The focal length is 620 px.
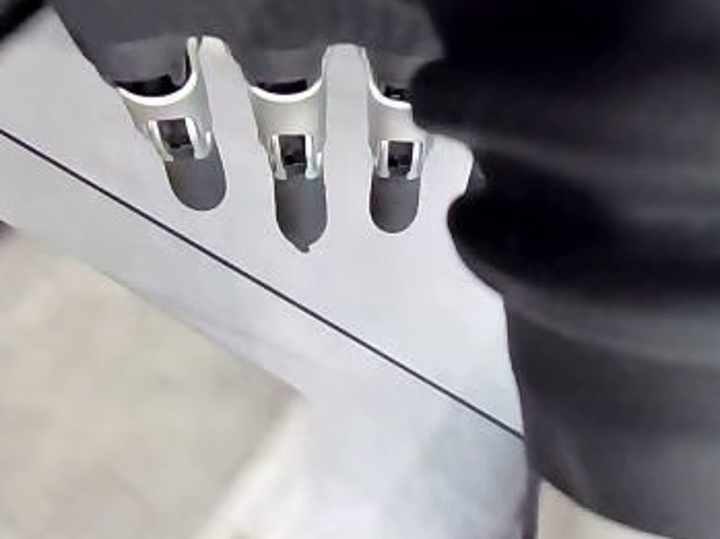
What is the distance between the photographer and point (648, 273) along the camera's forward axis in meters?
0.059

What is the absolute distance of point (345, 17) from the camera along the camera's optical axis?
0.263 feet

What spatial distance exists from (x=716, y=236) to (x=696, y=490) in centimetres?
3.6

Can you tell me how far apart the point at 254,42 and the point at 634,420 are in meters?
0.071

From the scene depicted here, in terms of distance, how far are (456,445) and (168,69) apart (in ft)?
2.191

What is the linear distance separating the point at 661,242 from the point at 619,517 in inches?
1.95

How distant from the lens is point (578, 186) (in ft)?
0.193

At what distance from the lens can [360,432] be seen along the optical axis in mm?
723

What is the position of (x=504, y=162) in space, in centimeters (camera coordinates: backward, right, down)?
(-6.4, 1.5, -1.1)

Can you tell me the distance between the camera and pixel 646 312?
0.198 ft

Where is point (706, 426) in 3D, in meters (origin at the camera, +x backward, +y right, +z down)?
(-0.067, 0.039, 0.018)

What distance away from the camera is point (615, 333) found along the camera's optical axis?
63 mm

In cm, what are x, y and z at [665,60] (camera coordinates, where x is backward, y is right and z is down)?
(-4.8, 2.4, -1.6)

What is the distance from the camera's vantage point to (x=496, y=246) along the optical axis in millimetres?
70

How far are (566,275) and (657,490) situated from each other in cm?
3.7

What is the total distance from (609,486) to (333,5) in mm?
74

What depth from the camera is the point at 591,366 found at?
0.245 feet

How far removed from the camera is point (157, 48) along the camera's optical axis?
0.377 ft
